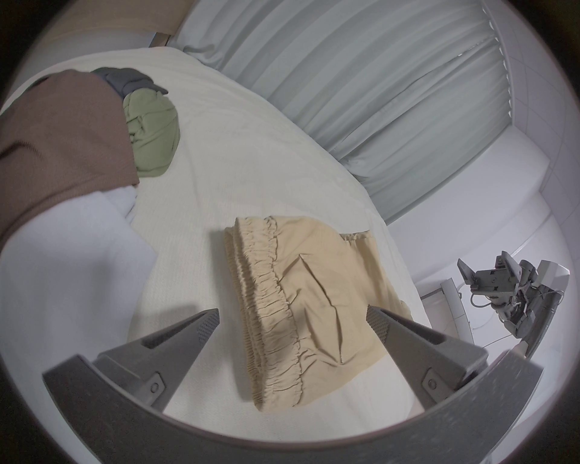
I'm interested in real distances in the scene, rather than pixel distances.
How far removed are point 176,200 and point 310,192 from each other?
11.36 inches

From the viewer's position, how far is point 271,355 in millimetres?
84

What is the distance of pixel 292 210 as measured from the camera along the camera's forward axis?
26.9 cm

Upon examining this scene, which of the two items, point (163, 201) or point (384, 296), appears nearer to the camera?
point (163, 201)

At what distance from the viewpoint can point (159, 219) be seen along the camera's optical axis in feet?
0.384

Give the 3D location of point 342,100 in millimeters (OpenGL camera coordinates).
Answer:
(366, 916, -855)

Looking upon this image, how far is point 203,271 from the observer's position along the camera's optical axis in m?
0.124

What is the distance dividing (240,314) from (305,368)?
0.226 feet

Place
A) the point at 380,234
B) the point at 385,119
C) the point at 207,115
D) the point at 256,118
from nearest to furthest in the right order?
1. the point at 207,115
2. the point at 256,118
3. the point at 380,234
4. the point at 385,119

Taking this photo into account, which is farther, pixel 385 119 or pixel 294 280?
pixel 385 119

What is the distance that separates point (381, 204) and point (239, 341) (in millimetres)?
1961

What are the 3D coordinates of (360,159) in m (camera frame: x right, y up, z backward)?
(0.619, 0.635, -1.227)

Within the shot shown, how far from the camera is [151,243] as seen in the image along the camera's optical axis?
0.337 feet

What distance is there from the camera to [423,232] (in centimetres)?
163.9

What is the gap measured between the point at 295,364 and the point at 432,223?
2.334 metres

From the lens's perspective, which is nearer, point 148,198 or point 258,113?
point 148,198

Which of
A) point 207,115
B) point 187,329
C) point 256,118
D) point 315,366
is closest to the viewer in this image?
point 187,329

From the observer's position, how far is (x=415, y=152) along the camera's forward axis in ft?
3.707

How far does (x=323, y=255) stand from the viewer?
0.217 m

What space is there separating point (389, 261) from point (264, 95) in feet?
3.823

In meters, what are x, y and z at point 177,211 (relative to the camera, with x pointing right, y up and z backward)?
(-0.110, 0.021, -0.133)

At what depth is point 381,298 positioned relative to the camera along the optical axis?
0.283 m

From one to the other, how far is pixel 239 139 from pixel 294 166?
0.158 metres
